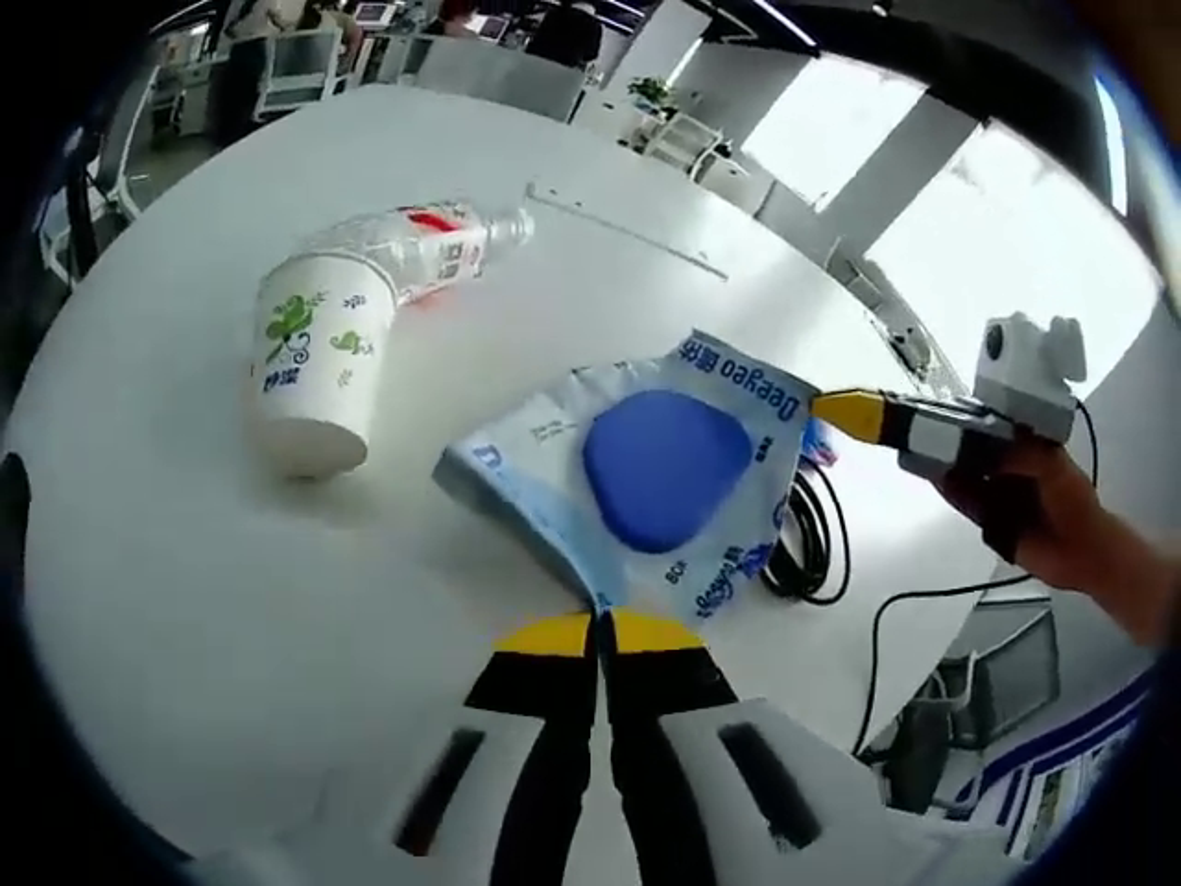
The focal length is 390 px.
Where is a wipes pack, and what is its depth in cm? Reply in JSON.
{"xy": [641, 475], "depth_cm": 19.3}
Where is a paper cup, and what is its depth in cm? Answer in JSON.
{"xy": [325, 305], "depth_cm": 11.7}
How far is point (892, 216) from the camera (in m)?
1.840
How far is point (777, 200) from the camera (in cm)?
115.8
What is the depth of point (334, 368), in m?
0.115
